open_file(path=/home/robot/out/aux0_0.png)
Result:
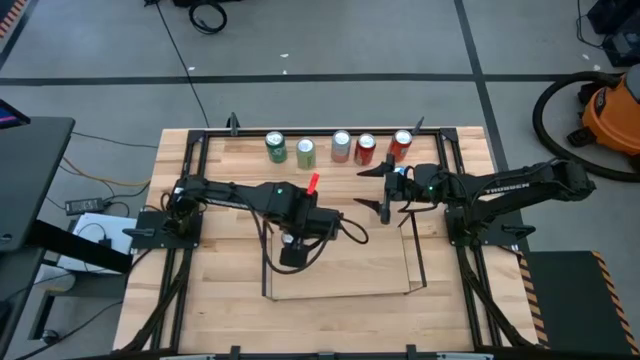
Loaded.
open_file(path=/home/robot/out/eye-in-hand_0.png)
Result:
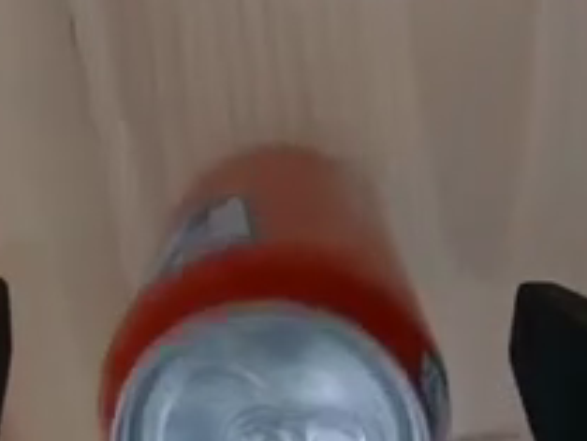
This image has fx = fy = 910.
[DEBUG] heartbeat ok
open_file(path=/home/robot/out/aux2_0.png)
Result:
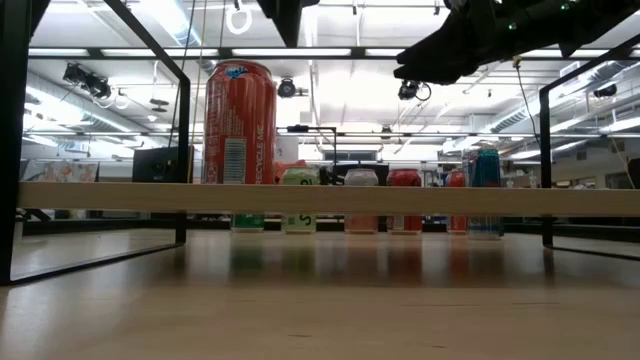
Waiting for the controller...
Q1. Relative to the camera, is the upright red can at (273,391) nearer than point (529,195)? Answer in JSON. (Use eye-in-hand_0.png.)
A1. {"answer": true}

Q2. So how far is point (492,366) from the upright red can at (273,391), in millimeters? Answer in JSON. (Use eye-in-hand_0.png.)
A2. {"answer_mm": 146}

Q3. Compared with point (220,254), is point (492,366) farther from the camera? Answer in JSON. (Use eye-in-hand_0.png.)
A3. {"answer": true}

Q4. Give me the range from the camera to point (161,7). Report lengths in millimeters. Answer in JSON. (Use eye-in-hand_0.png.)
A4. {"answer_mm": 255}

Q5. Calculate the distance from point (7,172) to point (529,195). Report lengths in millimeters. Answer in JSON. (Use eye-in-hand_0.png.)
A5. {"answer_mm": 174}

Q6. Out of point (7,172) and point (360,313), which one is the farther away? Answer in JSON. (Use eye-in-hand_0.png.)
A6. {"answer": "point (7,172)"}

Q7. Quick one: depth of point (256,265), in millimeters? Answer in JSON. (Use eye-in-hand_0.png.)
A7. {"answer_mm": 162}

